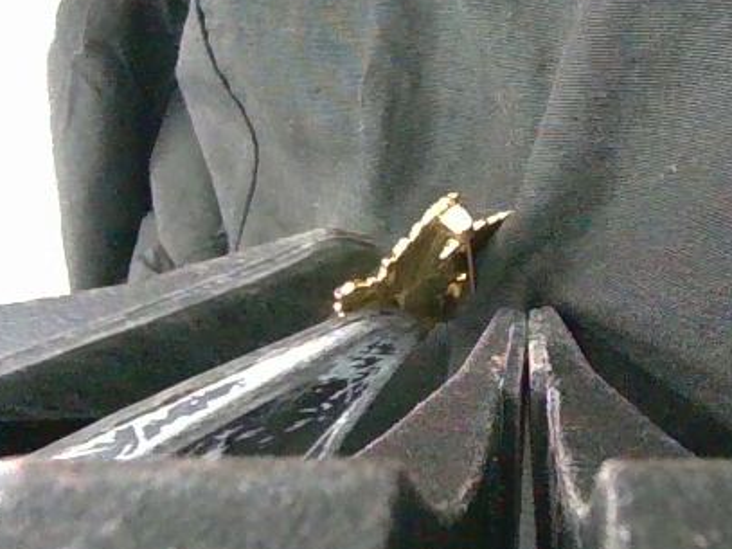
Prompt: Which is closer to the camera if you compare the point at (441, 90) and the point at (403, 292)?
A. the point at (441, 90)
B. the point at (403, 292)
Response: B.

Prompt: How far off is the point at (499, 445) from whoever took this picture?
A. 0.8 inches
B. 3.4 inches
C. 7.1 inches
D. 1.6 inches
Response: B.

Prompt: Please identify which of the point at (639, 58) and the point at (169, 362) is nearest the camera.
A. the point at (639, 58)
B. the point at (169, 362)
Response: A.

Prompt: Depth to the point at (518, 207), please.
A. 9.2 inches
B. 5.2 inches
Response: B.

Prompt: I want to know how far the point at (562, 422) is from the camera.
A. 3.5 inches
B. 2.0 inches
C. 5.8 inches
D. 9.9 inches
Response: A.

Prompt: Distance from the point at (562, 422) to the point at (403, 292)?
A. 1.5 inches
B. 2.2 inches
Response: B.

